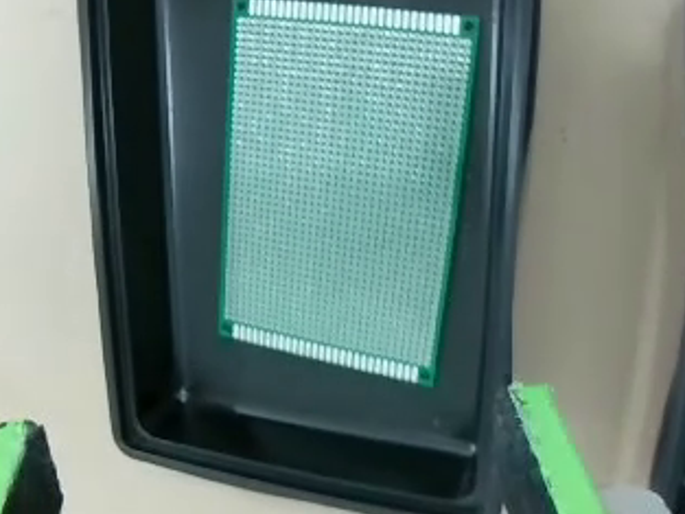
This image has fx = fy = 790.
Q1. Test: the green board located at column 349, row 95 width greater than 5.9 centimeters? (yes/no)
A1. Yes.

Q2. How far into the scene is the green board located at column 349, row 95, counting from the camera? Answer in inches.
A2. 9.5 inches.

